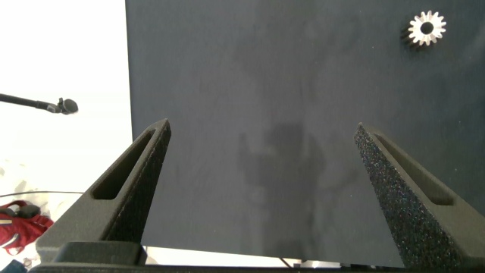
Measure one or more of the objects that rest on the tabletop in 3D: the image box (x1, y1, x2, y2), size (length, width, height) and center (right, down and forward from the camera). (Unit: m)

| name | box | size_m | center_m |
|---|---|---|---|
| metal gear | [408, 11, 446, 46] | [0.040, 0.039, 0.024] | [0.236, -0.138, 0.320] |

